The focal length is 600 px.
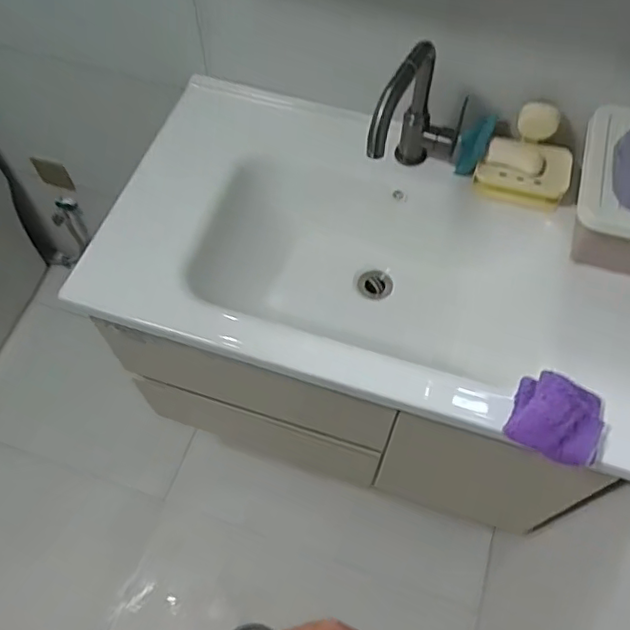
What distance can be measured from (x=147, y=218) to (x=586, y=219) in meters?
0.638

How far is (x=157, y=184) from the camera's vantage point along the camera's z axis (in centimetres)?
95.0

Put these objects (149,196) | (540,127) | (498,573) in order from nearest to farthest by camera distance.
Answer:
1. (540,127)
2. (149,196)
3. (498,573)

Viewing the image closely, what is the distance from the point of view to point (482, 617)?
131.6 cm

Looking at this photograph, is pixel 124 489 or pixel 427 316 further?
pixel 124 489

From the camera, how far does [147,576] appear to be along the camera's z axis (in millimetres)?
1363

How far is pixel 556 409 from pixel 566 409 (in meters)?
0.011

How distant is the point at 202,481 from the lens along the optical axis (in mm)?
1524

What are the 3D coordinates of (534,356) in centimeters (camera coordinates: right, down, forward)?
(33.9, 6.4, 93.3)

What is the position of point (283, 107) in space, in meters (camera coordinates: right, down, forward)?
(-0.046, -0.306, 0.890)

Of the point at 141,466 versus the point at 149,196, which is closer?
the point at 149,196

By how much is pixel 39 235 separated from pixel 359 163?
105.6 centimetres

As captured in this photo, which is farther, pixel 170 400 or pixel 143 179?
pixel 170 400

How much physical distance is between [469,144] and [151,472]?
1057 mm

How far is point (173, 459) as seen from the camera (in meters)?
1.486

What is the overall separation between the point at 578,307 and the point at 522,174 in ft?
0.696

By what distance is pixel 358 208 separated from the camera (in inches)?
37.60

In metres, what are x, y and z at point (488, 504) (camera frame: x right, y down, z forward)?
(0.414, 0.453, 1.441)

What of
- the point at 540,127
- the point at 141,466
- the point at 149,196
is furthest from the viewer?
the point at 141,466

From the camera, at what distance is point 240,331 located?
117.7 centimetres

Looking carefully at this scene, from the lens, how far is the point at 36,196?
1549mm

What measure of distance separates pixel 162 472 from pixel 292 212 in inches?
32.64

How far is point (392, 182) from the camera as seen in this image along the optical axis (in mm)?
946
